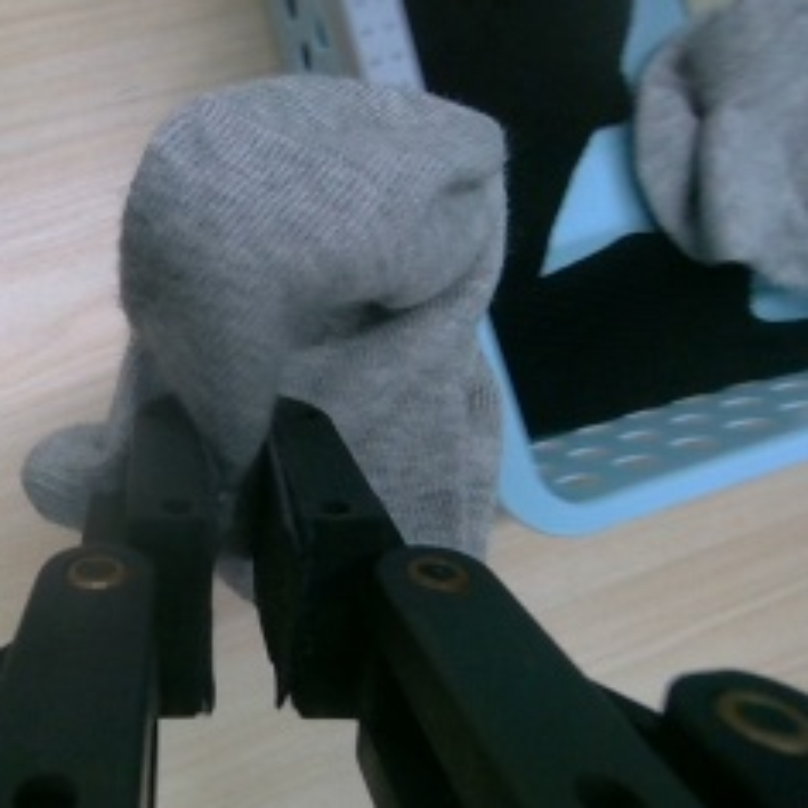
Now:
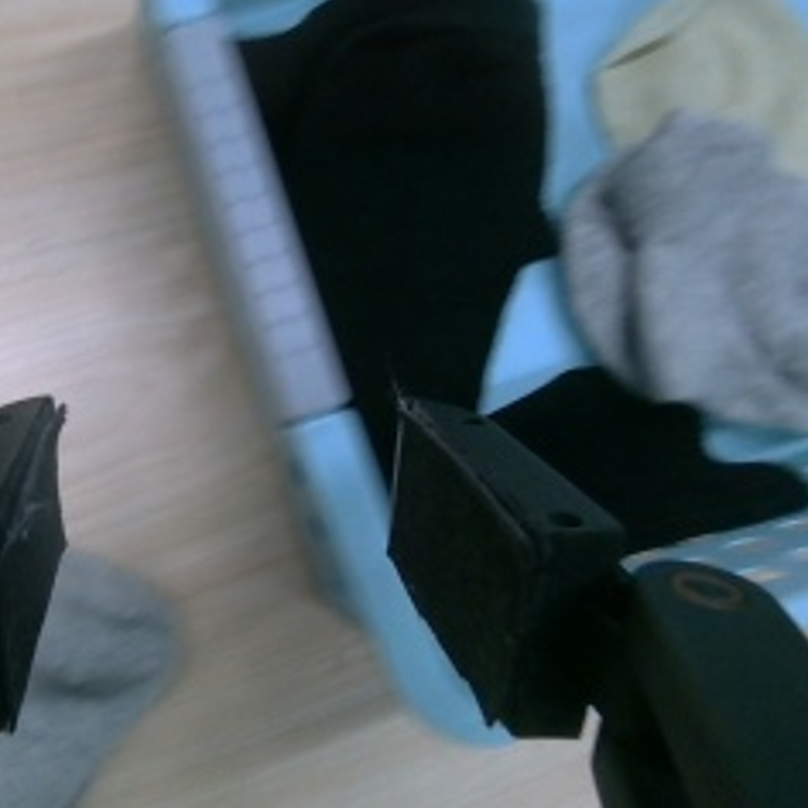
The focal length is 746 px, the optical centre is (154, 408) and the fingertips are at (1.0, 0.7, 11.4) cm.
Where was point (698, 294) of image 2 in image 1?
[762, 160]
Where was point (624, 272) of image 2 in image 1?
[693, 137]
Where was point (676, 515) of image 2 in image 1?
[727, 364]
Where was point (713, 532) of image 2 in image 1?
[763, 377]
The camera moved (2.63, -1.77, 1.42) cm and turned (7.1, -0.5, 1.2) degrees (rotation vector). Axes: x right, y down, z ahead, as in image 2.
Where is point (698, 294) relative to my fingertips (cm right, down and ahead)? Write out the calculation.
Same point in image 1: (762, 160)
Lens distortion: small
Without the rotation = (762, 160) rotated by (-7.1, 0.5, -1.2) degrees = (748, 246)
Disparity in x = 748 − 698 = 50 px
Pixels from centre = 748 − 154 = 594 px
Depth = (focal length × move right − pixels from centre × move ahead) / disparity = (746 × 2.63 − 594 × 1.42) / 50 = (1961.98 − 843.48) / 50 = 1118.5 / 50 = 22.4 cm
Right of the camera ≈ 16.5 cm
Down from the camera ≈ -3.5 cm
From the fingertips = (right, down, depth) − fingertips = (16.5, -3.5, 22.4) − (1.0, 0.7, 11.4) = (15.5, -4.2, 11.0) cm
Between the fingers? no
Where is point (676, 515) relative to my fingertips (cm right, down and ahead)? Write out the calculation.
Same point in image 1: (727, 364)
Lens distortion: small
Without the rotation = (727, 364) rotated by (-7.1, 0.5, -1.2) degrees = (737, 444)
Disparity in y = 444 − 515 = -71 px
Pixels from centre = 444 − 408 = 36 px
Depth = (focal length × move down − pixels from centre × move ahead) / disparity = (746 × (-1.77) − 36 × 1.42) / (-71) = (-1320.42 − 51.12) / (-71) = -1371.54 / (-71) = 19.3 cm
Right of the camera = (x − centre x) × depth / focal length = (676 − 154) × 19.3 / 746 = 13.5 cm
Down from the camera = (y − centre y) × depth / focal length = (515 − 408) × 19.3 / 746 = 2.8 cm
From the fingertips = (right, down, depth) − fingertips = (13.5, 2.8, 19.3) − (1.0, 0.7, 11.4) = (12.5, 2.1, 7.9) cm
Between the fingers? no
